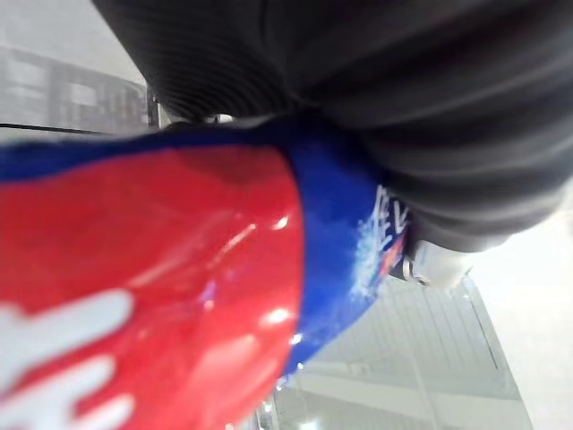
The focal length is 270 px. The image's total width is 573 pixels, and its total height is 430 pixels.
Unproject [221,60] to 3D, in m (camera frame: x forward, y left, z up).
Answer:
(0.067, 0.018, 0.041)

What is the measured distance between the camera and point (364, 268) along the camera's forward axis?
6.9cm

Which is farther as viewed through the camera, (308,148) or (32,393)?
(308,148)

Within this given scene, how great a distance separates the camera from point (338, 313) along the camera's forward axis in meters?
0.063

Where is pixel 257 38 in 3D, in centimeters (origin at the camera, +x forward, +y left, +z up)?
(6.1, 0.8, 4.2)

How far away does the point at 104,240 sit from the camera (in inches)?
1.74

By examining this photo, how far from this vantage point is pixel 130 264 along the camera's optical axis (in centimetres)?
4.5

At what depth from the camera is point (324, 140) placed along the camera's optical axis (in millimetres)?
64

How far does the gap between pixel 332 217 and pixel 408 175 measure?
0.83 inches

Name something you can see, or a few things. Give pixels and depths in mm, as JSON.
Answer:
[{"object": "tube", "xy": [152, 296], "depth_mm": 46}]

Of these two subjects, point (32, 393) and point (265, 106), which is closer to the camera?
point (32, 393)

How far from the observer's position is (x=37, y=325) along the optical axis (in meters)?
0.039

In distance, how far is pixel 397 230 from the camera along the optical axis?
76mm

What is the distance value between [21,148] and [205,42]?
4.2cm

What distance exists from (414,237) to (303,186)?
0.045 metres

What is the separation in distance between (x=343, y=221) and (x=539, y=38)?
0.045m

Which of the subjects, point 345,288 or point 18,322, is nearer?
point 18,322

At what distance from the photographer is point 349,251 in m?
0.065
